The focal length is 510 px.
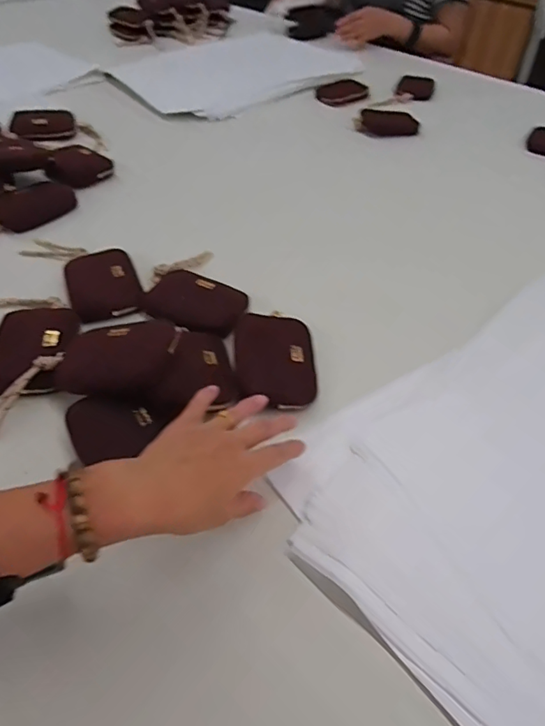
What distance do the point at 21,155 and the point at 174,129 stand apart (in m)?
0.315

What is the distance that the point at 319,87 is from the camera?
3.569 feet

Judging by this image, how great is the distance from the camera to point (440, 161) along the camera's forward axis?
0.895 meters

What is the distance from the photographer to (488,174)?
868mm

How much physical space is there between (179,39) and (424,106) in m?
0.704

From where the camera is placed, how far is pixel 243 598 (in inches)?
15.25

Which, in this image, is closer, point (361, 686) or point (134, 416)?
point (361, 686)

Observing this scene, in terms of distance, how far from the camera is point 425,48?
4.507 ft

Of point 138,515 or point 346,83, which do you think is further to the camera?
point 346,83

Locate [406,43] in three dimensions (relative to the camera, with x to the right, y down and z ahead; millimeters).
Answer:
(357, -855, 1351)

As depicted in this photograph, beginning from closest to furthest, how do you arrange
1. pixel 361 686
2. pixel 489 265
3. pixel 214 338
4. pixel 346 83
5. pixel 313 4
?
pixel 361 686 < pixel 214 338 < pixel 489 265 < pixel 346 83 < pixel 313 4

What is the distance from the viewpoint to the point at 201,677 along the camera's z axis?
1.185ft

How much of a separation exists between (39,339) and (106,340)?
0.268 feet

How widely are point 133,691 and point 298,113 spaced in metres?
0.987

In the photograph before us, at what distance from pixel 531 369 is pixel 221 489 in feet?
1.298

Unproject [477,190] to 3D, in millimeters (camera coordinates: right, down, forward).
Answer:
(346, -291, 853)

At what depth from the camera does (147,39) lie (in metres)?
1.279

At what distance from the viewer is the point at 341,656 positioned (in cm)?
35.7

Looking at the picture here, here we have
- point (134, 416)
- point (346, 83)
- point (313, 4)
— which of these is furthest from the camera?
point (313, 4)

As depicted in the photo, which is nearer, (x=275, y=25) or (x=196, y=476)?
(x=196, y=476)

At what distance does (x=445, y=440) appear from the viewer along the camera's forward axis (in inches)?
19.77

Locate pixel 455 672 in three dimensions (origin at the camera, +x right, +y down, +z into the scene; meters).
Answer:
(0.124, 0.209, 0.341)

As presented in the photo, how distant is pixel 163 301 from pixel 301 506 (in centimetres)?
29.6
